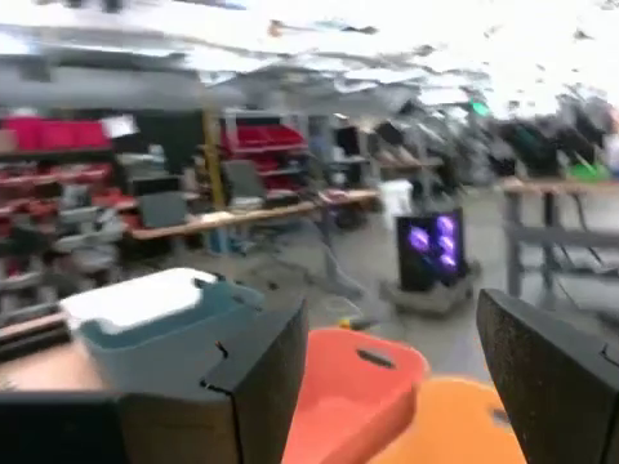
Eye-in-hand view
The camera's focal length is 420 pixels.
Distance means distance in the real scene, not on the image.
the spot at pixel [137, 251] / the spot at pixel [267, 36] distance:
7.9 ft
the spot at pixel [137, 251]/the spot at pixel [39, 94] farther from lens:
The spot at pixel [39, 94]
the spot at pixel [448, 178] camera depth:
14.9 ft
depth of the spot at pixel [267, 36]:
12.7 ft
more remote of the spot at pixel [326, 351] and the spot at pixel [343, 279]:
The spot at pixel [343, 279]
